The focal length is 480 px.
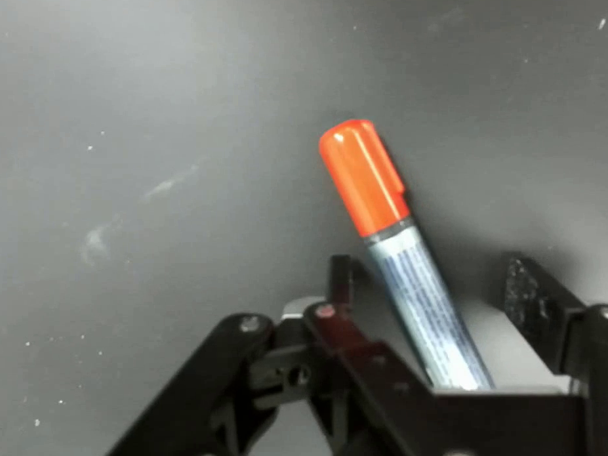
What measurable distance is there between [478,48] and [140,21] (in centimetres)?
12.0

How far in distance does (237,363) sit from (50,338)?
11.8cm

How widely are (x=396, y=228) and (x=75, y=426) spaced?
5.62 inches

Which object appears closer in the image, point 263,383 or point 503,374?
point 263,383

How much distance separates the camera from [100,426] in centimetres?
18.9

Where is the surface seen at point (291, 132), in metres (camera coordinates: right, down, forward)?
(-0.004, -0.034, 0.173)

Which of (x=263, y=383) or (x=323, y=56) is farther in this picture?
(x=323, y=56)

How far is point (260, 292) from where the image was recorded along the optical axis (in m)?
0.178

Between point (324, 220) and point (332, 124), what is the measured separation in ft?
0.112

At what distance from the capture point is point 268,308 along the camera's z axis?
0.586ft

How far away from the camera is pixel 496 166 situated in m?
0.166

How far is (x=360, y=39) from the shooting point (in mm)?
168

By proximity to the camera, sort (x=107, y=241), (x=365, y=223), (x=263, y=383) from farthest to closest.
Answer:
(x=107, y=241) → (x=365, y=223) → (x=263, y=383)

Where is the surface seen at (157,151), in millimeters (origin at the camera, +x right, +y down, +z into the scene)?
(-53, -28, 179)

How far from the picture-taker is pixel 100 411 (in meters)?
0.189

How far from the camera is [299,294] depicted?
0.177 metres

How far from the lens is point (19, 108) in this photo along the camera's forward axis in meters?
0.183

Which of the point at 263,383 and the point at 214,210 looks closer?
the point at 263,383

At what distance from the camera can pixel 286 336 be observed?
0.122 metres

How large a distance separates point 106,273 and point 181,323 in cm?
3.3

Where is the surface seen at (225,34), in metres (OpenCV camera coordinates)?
(-0.027, -0.068, 0.173)

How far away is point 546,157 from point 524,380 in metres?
0.082

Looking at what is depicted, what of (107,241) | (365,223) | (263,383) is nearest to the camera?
(263,383)
